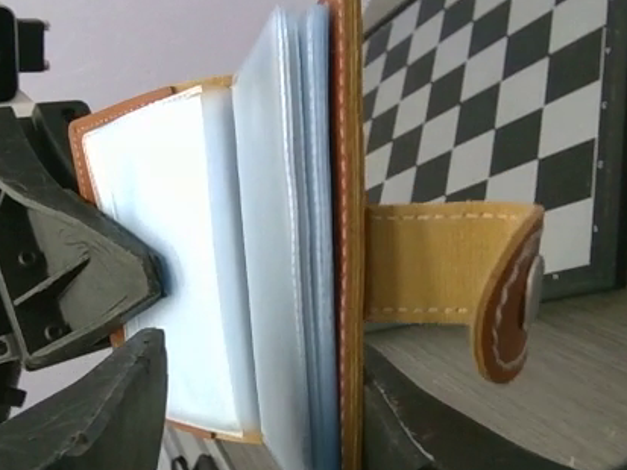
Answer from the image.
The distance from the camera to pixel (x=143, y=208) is 193 mm.
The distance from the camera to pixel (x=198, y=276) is 180 mm.
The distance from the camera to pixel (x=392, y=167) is 501 mm.
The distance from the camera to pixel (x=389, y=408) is 99 mm.
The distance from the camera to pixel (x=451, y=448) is 84 mm.
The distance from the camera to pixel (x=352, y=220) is 117 mm.
